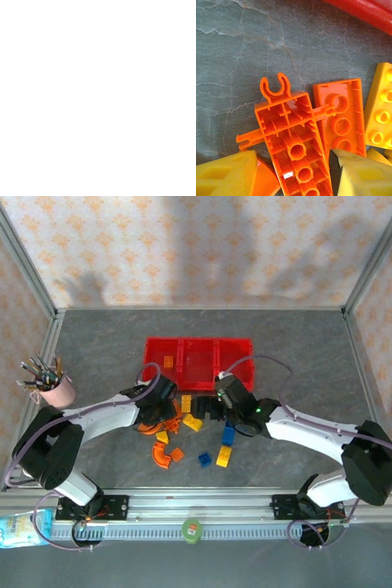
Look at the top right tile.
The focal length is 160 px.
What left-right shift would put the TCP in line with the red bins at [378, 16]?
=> Right: 1.8 inches.
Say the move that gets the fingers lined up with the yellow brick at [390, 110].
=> Right: 2.9 inches / up: 0.4 inches.
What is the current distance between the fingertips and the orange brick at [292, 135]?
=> Approximately 0.5 inches.
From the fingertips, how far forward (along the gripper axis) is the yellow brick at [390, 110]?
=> Approximately 1.5 inches.
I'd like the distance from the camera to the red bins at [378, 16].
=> Approximately 3.4 inches.
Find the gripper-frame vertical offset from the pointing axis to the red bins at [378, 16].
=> Up: 2.9 inches.
